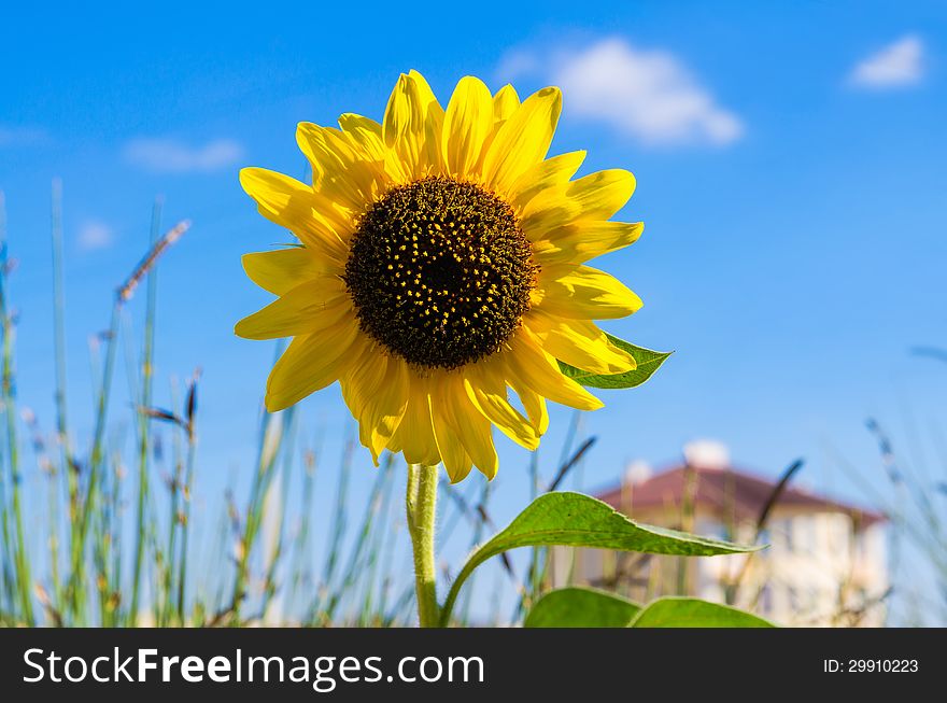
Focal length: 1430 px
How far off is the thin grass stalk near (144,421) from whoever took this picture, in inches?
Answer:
The thin grass stalk near (144,421) sits about 59.7 in away.
